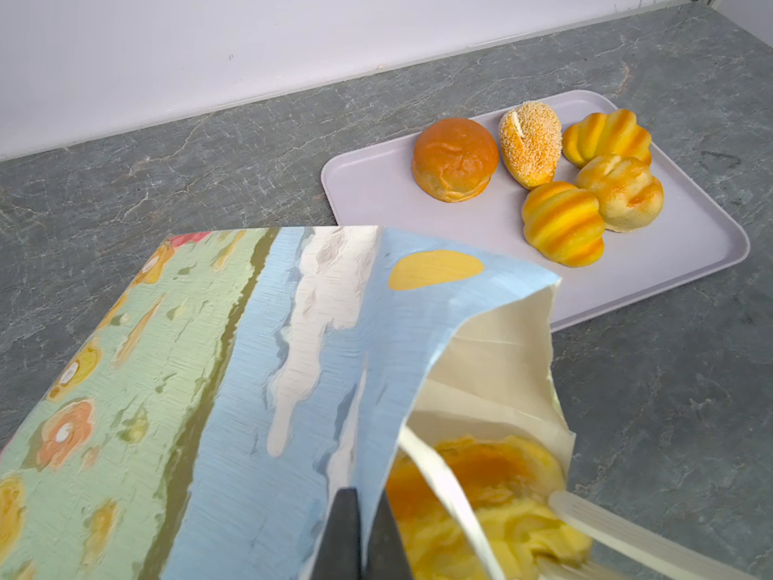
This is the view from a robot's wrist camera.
(1) Before grasping the round brown bun near (457, 154), should you move the gripper right? Yes or no?
Solution: yes
(2) Depth estimate for the round brown bun near (457, 154), please.
Solution: Its depth is about 15.2 inches.
